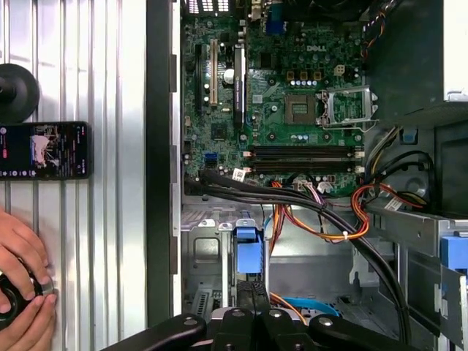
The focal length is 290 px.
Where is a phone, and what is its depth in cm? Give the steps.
Location: (39, 151)
Opposite edges: (45, 122), (46, 179)
Apparent size = √((46 − 45)² + (179 − 122)²) = 57 px
True size ≈ 7.8 cm
Depth = focal length × true size ÷ apparent size = 290 × 7.8 ÷ 57 = 39.7 cm
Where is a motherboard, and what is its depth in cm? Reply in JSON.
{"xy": [257, 76], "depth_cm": 39.3}
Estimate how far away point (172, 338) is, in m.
0.098
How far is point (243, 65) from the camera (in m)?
0.323
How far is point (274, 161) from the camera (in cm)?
38.8
